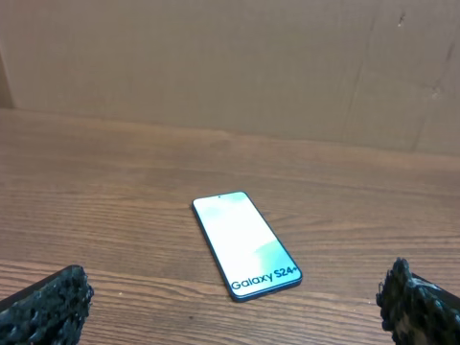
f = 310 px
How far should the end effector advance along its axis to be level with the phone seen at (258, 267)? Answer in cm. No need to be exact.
~17 centimeters
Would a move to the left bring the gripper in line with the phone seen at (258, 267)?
no
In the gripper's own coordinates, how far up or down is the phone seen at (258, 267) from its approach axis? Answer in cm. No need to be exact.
down by 15 centimeters
